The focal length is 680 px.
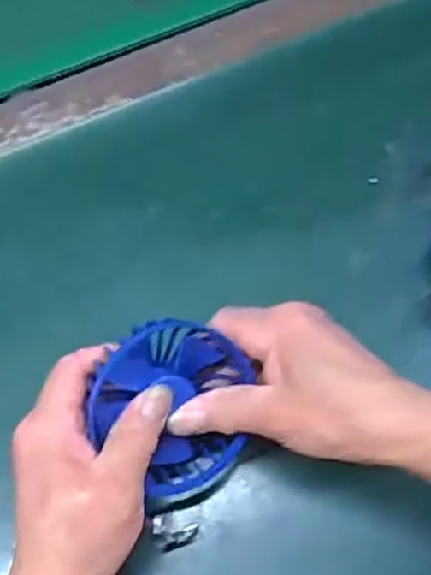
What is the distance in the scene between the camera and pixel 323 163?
469mm

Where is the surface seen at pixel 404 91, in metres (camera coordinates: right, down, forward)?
(0.126, -0.126, 0.483)

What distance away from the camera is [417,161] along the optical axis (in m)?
0.466

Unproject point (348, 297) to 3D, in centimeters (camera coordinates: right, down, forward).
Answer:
(8.5, 0.9, 44.0)

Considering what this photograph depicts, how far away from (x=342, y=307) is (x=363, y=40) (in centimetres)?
18.7

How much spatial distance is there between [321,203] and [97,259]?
5.93 inches

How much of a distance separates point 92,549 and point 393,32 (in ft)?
1.299

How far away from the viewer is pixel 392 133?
0.473m

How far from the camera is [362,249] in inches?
17.66

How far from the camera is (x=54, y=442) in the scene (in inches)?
11.85

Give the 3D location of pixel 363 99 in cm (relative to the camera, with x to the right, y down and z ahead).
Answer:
(9.8, -12.0, 48.1)

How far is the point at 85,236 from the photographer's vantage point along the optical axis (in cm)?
45.2

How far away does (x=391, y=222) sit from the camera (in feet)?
1.485

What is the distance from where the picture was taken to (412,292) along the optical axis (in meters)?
0.433

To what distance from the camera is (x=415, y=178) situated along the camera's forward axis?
0.463 meters

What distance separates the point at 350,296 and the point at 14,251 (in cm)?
21.8
